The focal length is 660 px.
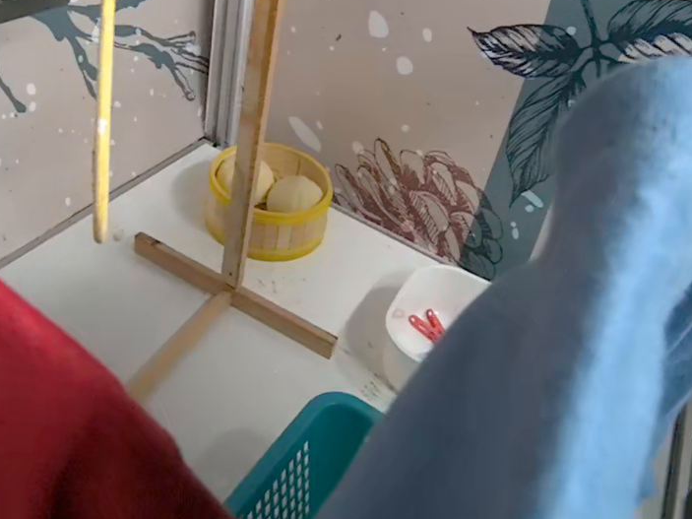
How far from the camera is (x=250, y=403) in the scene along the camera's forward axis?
66.5 centimetres

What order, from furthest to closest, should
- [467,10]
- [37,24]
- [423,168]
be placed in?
[423,168], [467,10], [37,24]

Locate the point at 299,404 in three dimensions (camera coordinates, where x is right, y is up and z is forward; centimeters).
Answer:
(-5.0, -13.4, 67.5)

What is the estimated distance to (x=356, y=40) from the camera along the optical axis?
0.891 meters

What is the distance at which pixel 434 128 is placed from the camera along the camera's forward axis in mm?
902

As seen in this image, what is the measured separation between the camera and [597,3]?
2.436 feet

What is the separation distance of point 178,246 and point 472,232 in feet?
1.339

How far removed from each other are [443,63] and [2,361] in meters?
0.794

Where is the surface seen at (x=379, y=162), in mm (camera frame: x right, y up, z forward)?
(44, 133, 967)

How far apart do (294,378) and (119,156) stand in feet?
1.370

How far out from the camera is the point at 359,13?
871mm

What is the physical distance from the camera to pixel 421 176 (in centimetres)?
94.7

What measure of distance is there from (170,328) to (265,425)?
152 millimetres

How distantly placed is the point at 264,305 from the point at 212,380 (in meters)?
0.107

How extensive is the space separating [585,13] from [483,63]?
126mm

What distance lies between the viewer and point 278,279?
812mm

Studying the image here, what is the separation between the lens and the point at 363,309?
803 millimetres

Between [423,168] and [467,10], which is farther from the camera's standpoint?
[423,168]

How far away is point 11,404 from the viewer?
0.418ft

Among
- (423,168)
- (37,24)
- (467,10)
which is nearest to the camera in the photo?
(37,24)

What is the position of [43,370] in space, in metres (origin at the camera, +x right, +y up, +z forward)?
(-0.060, -0.020, 0.126)
